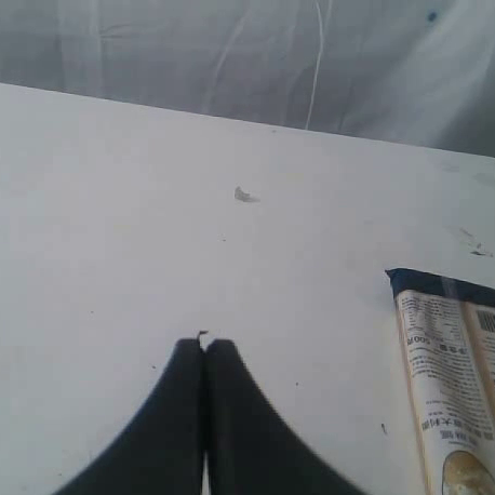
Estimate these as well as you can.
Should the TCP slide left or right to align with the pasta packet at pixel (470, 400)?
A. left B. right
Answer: B
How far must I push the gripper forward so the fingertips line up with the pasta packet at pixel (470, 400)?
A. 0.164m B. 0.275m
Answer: A
